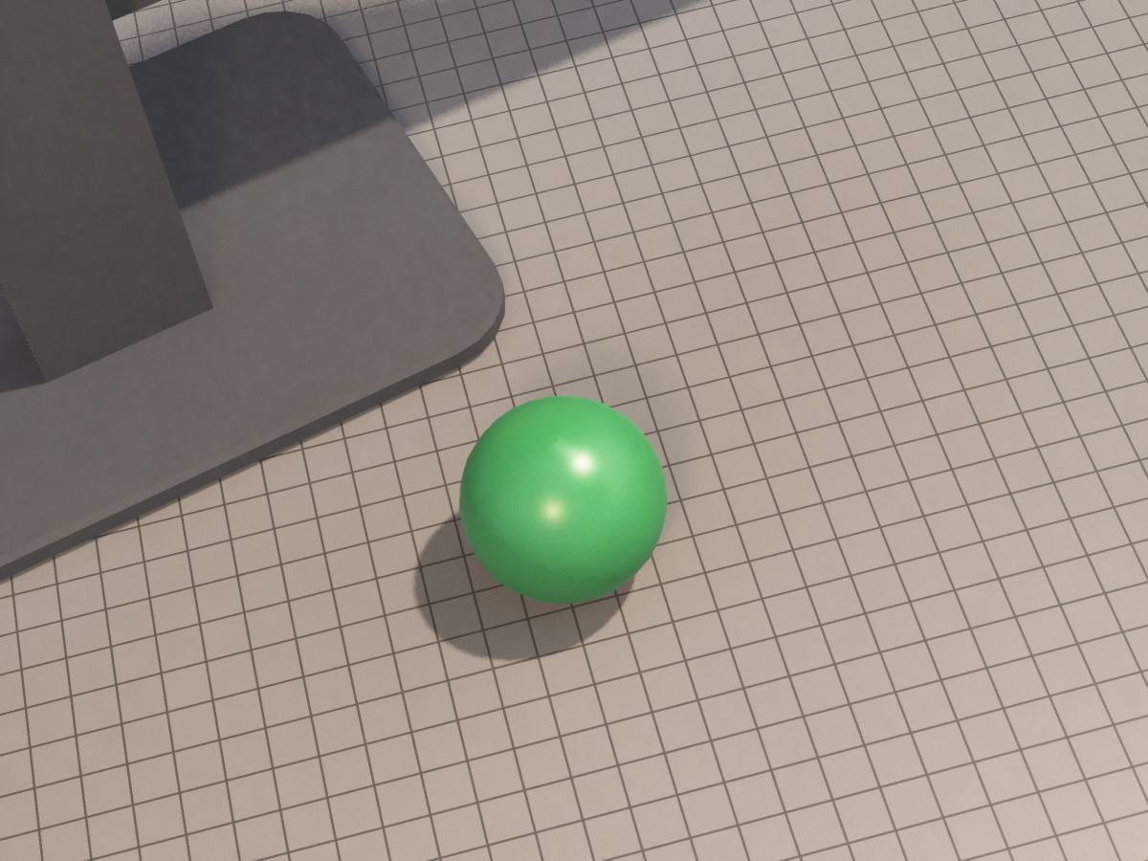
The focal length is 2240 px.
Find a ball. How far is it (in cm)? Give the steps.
Pixel: (562, 499)
Opposite edges: (459, 499), (666, 499)
Size in pixels = 666 - 459 = 207 px
True size ~ 5.5 cm
Depth = focal length * true size / size in pixels = 2240 * 5.5 / 207 = 59.5 cm
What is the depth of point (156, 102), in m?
0.742
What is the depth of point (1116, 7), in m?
0.741
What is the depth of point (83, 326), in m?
0.666
